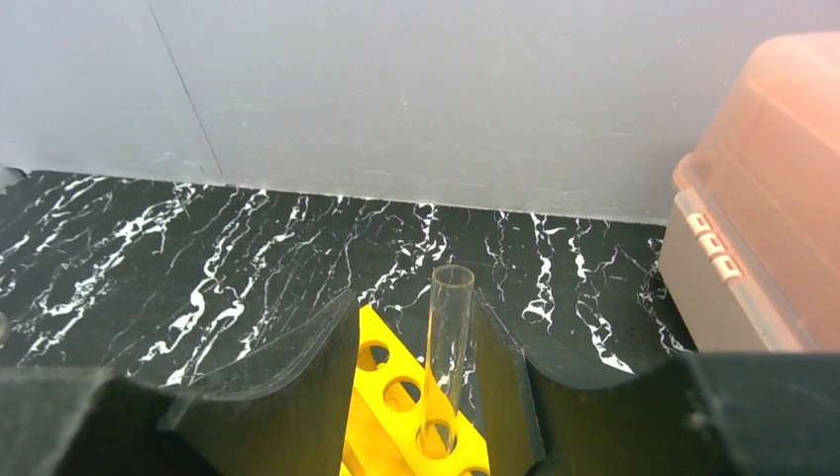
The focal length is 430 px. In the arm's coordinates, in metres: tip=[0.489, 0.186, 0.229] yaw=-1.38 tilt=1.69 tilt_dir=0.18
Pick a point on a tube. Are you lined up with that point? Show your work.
Tube: pixel (442, 433)
Where the gripper would land if lowered vertically: (422, 423)
Gap right in the image ≈ 0.009 m
Gap up in the image ≈ -0.004 m
Image right, in the arm's axes = (cos(yaw), sin(yaw)) = (cos(-1.38), sin(-1.38)) = (0.190, -0.982)
Image up, in the arm's axes = (-sin(yaw), cos(yaw)) = (0.982, 0.190)
Move = gap right * image right + gap up * image up = 0.009 * (0.190, -0.982) + (-0.004) * (0.982, 0.190) = (-0.002, -0.010) m
New position = tip + move = (0.489, 0.186) + (-0.002, -0.010) = (0.487, 0.176) m
Distance to move = sqrt((-0.002)^2 + (-0.010)^2) = 0.010 m
Lined up (within 0.02 m)? 0.010 < 0.02, so yes
